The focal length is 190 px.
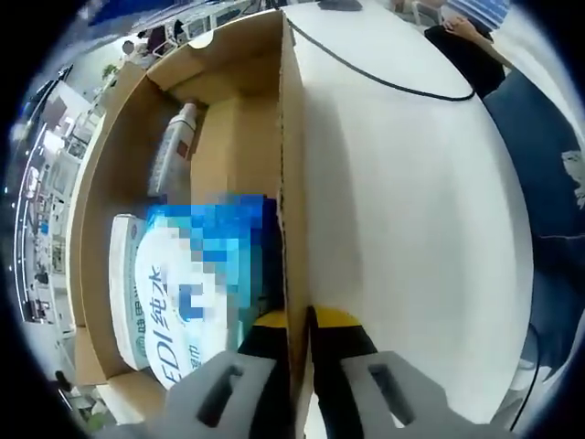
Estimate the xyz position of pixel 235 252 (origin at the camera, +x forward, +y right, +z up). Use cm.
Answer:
(8.4, -3.1, -1.4)

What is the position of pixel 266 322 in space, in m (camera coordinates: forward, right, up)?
(0.083, -0.018, -0.049)

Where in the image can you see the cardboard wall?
[292,183]

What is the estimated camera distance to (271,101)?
171mm

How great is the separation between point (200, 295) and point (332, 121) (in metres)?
0.162

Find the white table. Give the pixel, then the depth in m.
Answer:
(411,210), 0.126 m

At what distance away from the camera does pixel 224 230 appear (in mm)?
88

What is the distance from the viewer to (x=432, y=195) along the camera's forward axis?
4.93 inches

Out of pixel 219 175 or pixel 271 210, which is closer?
pixel 271 210

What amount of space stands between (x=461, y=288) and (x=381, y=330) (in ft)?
0.237

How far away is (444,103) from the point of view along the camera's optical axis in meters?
0.139

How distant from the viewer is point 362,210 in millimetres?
133

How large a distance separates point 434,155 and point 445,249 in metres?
0.080

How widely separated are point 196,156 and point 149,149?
0.178 ft

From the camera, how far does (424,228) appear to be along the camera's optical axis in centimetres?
12.2

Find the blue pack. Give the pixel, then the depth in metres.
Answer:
(196, 274), 0.076 metres

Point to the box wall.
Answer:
(292, 210)

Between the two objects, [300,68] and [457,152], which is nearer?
[457,152]

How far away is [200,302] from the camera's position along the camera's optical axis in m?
0.073

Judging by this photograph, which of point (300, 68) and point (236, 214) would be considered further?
point (300, 68)

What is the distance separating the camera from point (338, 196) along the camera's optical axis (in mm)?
138
